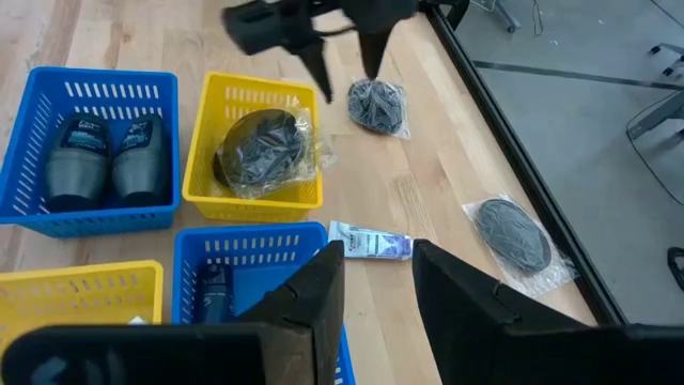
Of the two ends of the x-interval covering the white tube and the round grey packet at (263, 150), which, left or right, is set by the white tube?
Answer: Right
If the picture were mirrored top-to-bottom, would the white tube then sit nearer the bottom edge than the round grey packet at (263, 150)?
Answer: No
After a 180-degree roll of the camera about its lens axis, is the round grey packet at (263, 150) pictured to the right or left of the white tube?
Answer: Right
